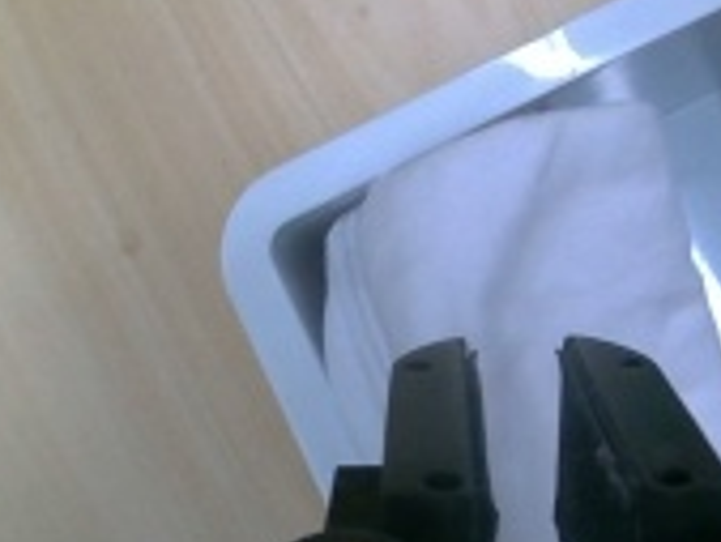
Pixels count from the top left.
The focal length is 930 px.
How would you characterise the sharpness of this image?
The image is rather soft and blurry, with little fine detail visible.

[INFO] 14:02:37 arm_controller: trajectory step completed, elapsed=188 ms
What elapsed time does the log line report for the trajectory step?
188 ms

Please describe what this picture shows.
Two black gripper fingers are positioned over a folded white cloth lying in a pale, glossy tray on a light wooden surface.

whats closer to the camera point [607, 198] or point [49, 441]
Point [607, 198] is closest.

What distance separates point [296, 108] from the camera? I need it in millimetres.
The depth is 246 mm.

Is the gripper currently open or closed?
The gripper is open, with a visible gap between its two fingers.

